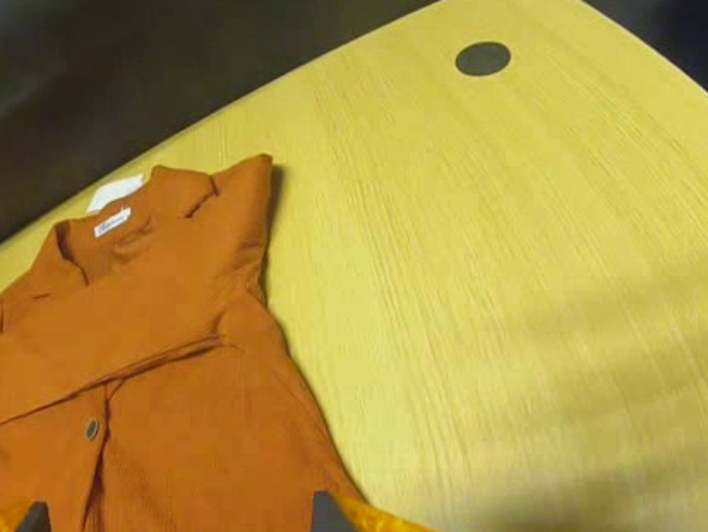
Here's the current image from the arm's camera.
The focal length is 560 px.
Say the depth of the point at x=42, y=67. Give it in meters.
0.492
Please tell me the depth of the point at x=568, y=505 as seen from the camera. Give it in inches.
10.4
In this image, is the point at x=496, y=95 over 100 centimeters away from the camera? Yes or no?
no
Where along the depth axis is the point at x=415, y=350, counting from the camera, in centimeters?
36.1
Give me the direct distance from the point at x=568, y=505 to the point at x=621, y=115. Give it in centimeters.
31.3
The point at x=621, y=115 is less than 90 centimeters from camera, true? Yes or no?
yes
